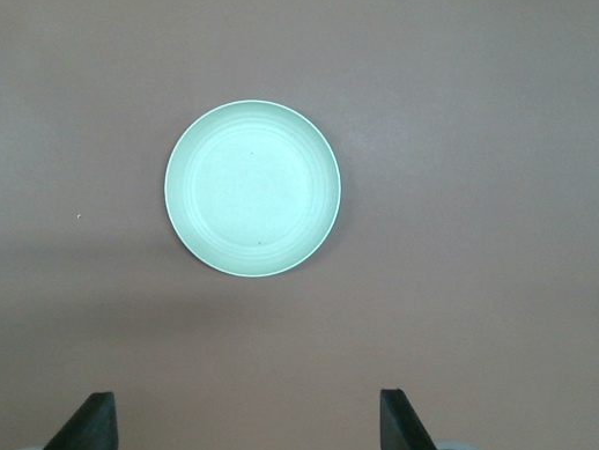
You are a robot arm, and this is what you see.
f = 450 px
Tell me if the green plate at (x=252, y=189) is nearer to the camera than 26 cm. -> no
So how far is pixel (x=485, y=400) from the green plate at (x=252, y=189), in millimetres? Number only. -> 445
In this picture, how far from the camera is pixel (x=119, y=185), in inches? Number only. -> 23
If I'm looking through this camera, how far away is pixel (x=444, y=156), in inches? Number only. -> 24
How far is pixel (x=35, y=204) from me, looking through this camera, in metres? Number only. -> 0.57
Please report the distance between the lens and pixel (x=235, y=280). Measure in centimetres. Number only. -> 60
